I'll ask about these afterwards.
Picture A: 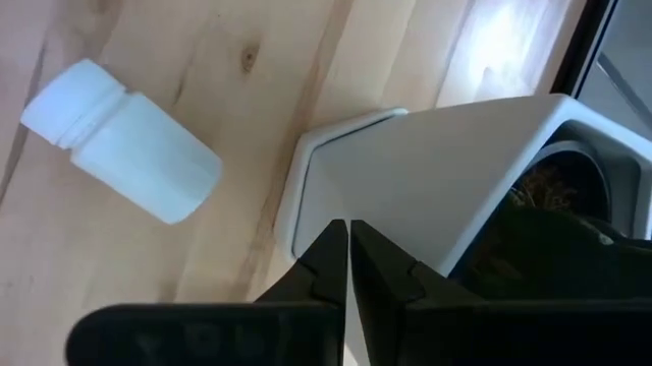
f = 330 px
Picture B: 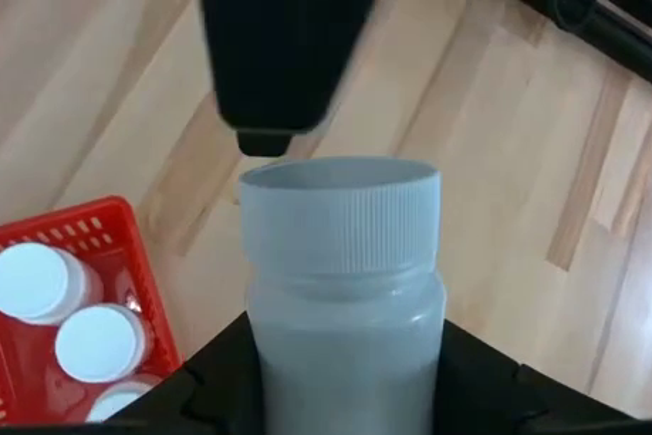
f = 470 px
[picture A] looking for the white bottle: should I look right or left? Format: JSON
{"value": "left"}
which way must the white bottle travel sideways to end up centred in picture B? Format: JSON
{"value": "right"}
